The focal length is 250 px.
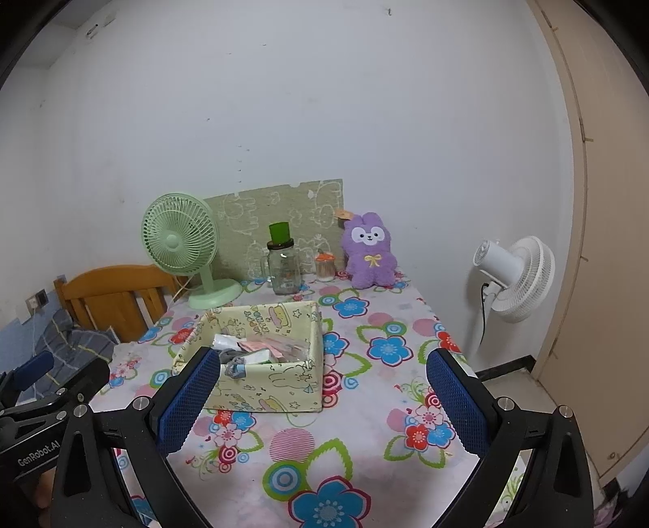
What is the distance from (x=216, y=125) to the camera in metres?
0.608

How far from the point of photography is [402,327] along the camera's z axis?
0.473m

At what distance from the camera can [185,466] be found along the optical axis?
218 millimetres

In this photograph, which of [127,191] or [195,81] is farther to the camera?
[127,191]

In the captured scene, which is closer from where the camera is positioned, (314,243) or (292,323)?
(292,323)

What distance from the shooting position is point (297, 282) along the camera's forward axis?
0.672 m

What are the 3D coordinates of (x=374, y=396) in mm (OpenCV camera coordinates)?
(74, 169, 325)

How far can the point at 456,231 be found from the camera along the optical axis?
0.748 m

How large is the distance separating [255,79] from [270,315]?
2.234 feet

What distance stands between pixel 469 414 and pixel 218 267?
827 mm

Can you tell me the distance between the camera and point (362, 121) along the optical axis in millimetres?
619

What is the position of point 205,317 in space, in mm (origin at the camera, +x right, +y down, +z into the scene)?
(-201, 67, 394)

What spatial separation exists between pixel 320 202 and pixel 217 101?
0.471m

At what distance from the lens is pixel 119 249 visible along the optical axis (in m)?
0.737

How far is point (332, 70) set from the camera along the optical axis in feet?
1.809

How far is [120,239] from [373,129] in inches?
38.33

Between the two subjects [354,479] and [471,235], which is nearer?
[354,479]

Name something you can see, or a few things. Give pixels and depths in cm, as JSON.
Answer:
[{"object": "green desk fan", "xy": [182, 247], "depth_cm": 52.3}, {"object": "pale yellow fabric storage box", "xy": [284, 389], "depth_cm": 28.5}, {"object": "purple plush rabbit", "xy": [370, 252], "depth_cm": 64.2}, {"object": "table", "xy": [364, 446], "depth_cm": 25.0}, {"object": "white floor fan", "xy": [514, 276], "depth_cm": 59.3}]
